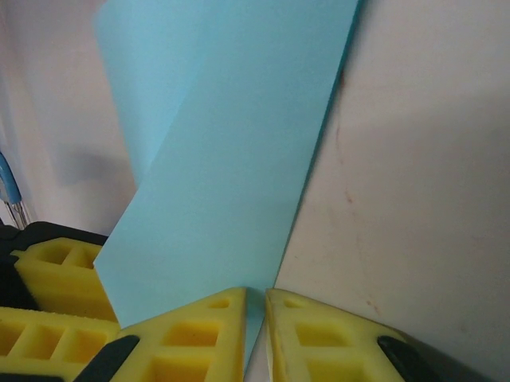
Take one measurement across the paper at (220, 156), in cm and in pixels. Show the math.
Physical span: about 3.7 cm
Endpoints: (164, 139), (304, 183)
Span in the image = sqrt((304 - 164)^2 + (183 - 139)^2) = 147 px
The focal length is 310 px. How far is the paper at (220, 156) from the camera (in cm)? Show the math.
Distance from the camera = focal length * physical span / span in the image = 310 * 3.7 / 147 = 7.8 cm
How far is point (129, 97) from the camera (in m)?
0.106
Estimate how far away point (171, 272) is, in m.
0.092
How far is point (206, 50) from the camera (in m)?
0.076
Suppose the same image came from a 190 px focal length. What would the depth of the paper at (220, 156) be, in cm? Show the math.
Distance from the camera = focal length * physical span / span in the image = 190 * 3.7 / 147 = 4.8 cm
